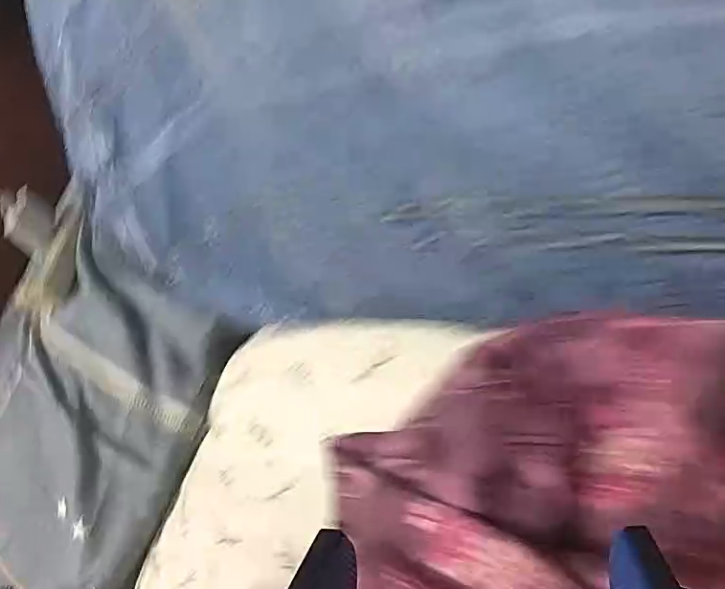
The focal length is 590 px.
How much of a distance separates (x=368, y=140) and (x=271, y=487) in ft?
0.711

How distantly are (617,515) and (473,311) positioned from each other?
0.596ft

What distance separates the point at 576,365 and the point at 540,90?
0.136 m

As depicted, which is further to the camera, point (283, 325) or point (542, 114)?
point (283, 325)

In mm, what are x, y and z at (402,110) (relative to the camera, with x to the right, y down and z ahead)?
(20, -104, 323)

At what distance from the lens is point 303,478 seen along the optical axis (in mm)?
339

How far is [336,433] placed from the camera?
1.155 feet

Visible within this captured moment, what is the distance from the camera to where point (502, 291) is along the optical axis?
0.342 m

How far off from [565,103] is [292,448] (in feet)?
0.839

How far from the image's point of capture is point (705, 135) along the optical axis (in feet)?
0.750

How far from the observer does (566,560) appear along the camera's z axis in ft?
0.655

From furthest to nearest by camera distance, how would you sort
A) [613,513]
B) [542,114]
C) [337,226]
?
[337,226]
[542,114]
[613,513]

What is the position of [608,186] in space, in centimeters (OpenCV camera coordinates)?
(11.9, -5.7, 27.2)

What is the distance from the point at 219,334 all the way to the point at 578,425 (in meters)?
0.354

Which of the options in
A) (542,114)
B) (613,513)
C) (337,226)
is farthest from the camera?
(337,226)

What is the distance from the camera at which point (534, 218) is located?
0.306 m

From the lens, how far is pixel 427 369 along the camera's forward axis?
0.346 metres

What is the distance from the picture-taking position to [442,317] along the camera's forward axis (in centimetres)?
37.9

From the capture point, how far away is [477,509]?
9.37 inches

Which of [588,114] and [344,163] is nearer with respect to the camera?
[588,114]

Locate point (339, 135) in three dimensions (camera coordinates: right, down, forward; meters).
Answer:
(-0.016, -0.098, 0.356)

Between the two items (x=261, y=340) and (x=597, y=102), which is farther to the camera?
(x=261, y=340)

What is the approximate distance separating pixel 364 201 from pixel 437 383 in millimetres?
130
